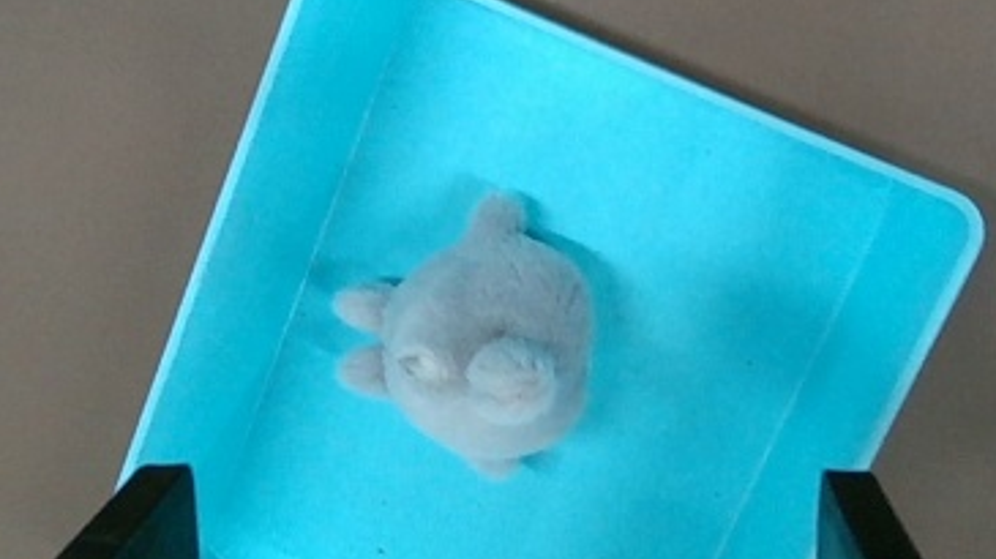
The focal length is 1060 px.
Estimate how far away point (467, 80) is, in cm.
45.4
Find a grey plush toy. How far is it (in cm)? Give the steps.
Position in the image: (489, 325)
Edge pixels: (396, 402), (581, 276)
Apparent size = sqrt((581 - 396)^2 + (402 - 276)^2) = 224 px
Actual size ≈ 8.7 cm
Distance from the camera = focal length * actual size / apparent size = 1060 * 8.7 / 224 = 41.2 cm
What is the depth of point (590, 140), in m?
0.449
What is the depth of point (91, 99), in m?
0.479
